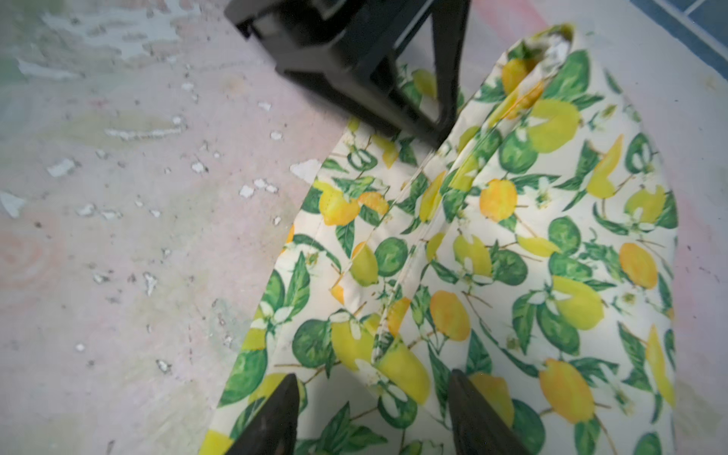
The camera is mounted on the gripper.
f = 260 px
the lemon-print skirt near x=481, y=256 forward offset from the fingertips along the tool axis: 53 millimetres
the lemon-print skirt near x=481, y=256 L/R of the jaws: Right
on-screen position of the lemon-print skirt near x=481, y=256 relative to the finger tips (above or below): Above
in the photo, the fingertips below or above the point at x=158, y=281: Below
